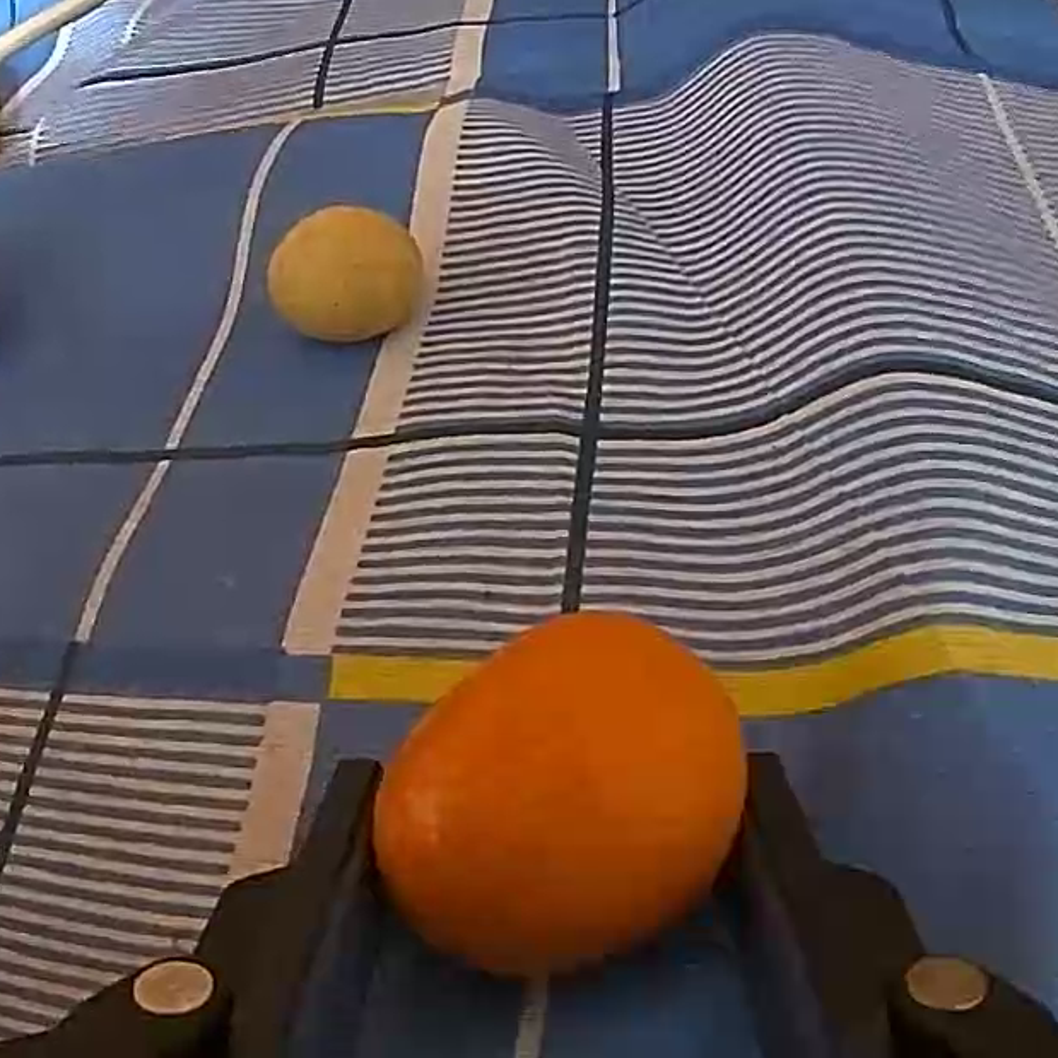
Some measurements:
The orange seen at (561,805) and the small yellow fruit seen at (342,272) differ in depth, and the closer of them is the orange.
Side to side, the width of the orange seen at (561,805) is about 39 millimetres.
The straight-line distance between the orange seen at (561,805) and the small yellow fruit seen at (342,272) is 122 millimetres.
